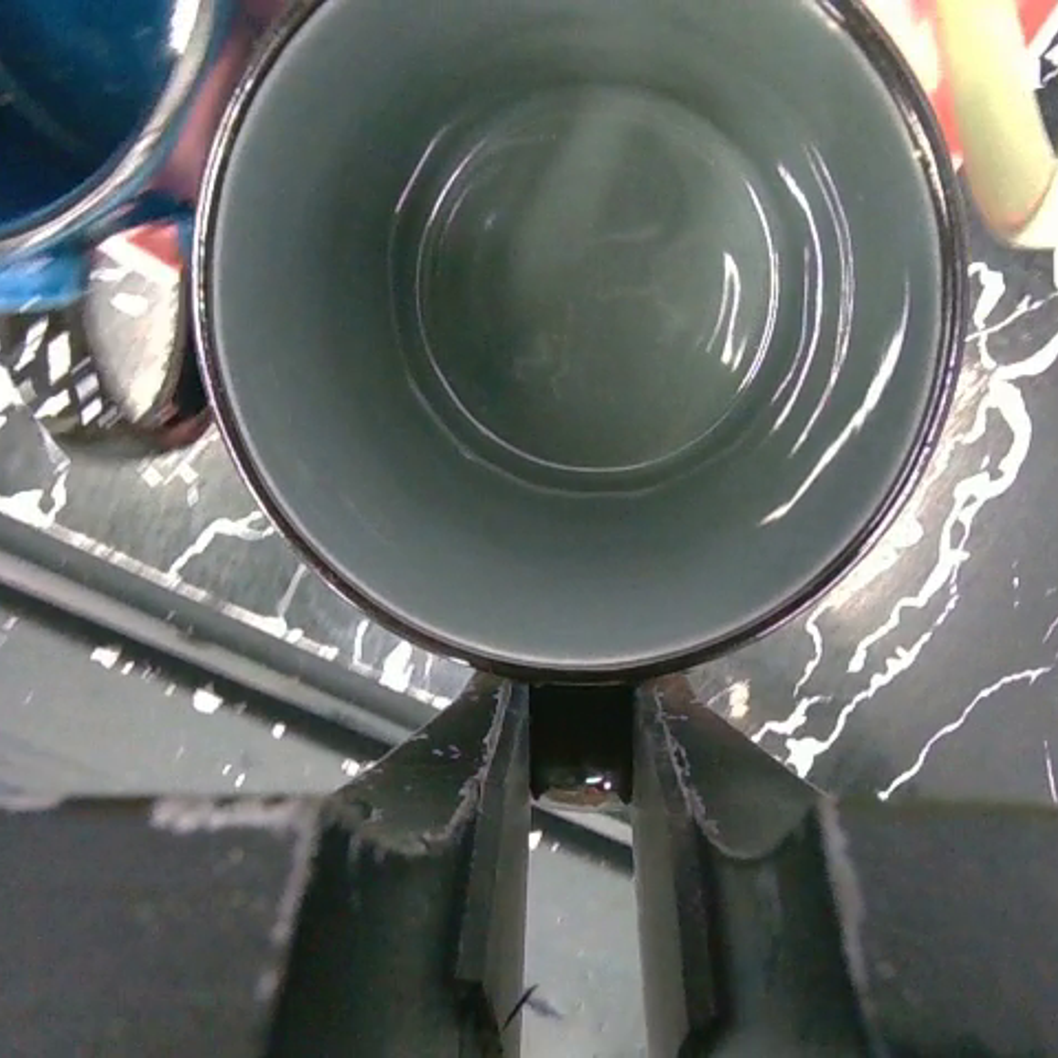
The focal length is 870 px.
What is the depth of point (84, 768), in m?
0.24
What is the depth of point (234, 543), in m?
0.21
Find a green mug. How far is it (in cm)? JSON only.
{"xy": [580, 292], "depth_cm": 13.3}
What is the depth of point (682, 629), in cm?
11.3
